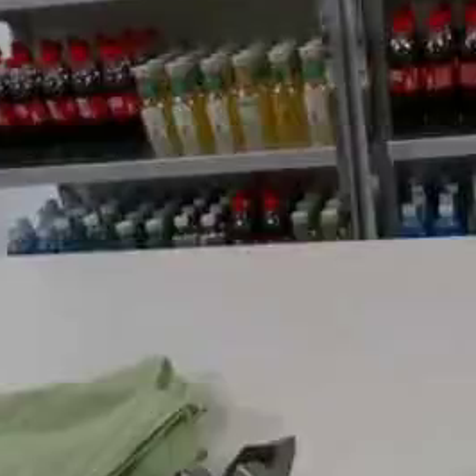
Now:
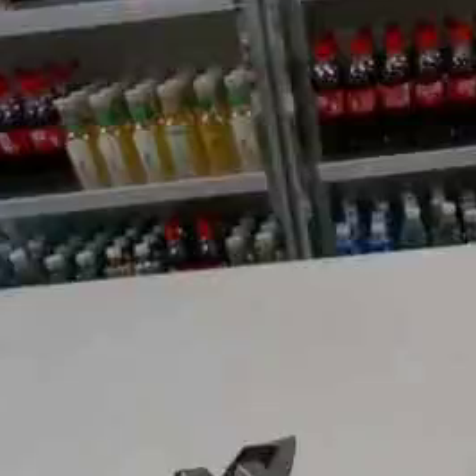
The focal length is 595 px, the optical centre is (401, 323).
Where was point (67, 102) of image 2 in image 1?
[144, 70]
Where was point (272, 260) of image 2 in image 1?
[335, 238]
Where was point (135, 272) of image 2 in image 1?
[200, 243]
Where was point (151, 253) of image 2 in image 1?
[217, 224]
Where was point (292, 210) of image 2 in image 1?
[358, 187]
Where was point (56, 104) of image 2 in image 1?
[134, 71]
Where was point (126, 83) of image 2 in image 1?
[202, 52]
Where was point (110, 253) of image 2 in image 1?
[178, 222]
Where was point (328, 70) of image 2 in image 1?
[404, 44]
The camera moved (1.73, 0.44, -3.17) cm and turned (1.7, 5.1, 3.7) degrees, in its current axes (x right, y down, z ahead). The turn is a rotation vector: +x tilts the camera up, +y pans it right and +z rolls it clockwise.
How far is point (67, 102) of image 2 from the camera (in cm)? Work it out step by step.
Match in image 1: (144, 70)
Lens distortion: small
Without the rotation = (144, 70) rotated by (-1.7, -5.1, -3.7) degrees = (66, 99)
Shift in y = 99 − 102 = -3 px, too small to triangulate
Depth by eye ≈ 124.0 cm
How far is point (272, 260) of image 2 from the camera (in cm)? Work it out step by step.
Match in image 1: (335, 238)
Lens distortion: small
Without the rotation = (335, 238) rotated by (-1.7, -5.1, -3.7) degrees = (276, 261)
Shift in x = 276 − 272 = 4 px, too small to triangulate
Depth by eye ≈ 137.2 cm
